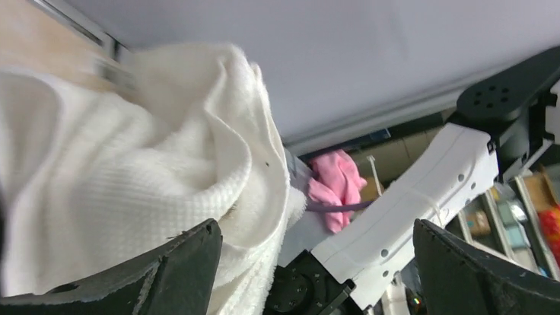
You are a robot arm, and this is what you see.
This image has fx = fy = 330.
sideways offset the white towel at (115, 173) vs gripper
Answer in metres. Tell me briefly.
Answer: Around 0.116 metres to the left.
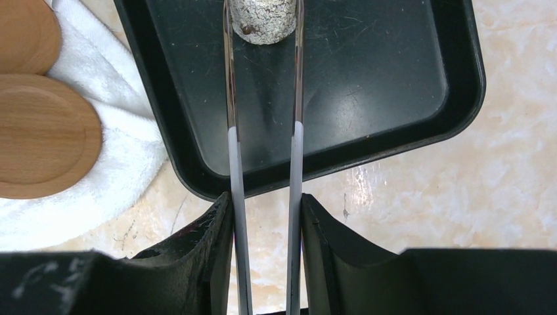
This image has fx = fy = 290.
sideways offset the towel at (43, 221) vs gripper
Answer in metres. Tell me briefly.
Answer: Around 0.182 metres to the left.
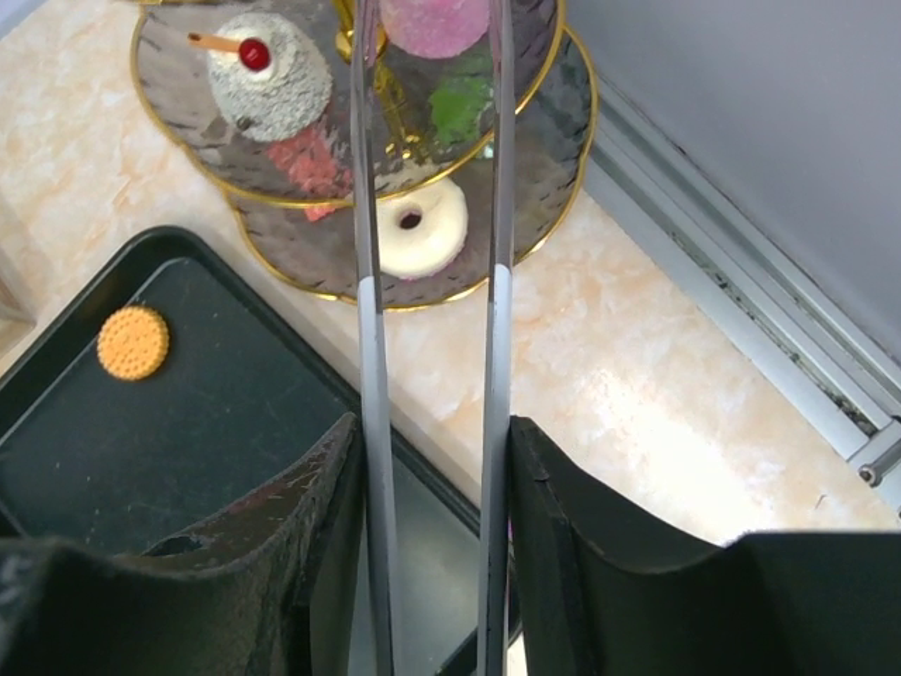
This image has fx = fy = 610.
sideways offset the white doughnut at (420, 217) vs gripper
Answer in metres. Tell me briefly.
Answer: Around 0.019 metres to the left.
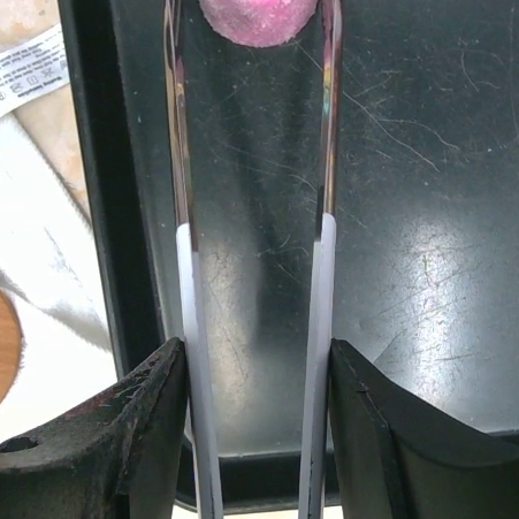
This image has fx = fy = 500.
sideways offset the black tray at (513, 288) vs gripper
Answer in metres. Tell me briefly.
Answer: Around 0.113 metres to the right.
